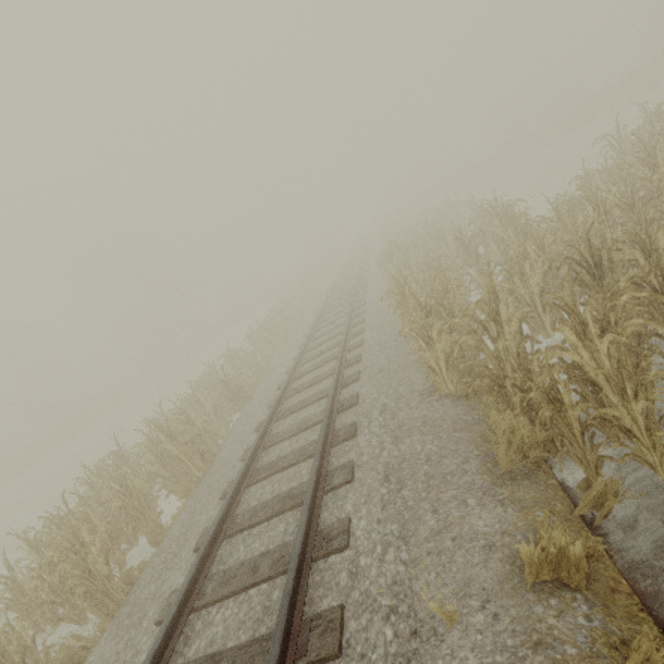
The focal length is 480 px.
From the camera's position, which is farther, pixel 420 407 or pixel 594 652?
pixel 420 407

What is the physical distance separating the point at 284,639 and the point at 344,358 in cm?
778

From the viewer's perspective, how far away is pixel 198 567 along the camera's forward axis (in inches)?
212

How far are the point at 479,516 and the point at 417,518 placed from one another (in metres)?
0.65

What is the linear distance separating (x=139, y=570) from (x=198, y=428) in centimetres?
437

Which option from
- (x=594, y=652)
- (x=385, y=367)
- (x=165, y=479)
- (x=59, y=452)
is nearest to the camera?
(x=594, y=652)

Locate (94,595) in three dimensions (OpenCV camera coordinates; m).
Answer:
(-3.67, 4.10, 6.93)

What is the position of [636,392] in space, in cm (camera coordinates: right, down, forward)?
(260, 54, 418)

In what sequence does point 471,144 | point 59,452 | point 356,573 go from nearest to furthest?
point 356,573 → point 59,452 → point 471,144

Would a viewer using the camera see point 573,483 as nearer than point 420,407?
Yes

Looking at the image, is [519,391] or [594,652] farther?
[519,391]

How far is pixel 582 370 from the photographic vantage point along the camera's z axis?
4996 mm

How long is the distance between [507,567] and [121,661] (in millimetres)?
4339

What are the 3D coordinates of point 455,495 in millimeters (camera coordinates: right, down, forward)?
(1245, 1681, 4769)

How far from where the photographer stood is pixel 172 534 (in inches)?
300

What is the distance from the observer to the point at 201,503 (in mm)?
8235

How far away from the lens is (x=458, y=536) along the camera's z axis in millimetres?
4207

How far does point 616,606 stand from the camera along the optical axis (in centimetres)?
336

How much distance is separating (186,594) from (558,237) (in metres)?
8.96
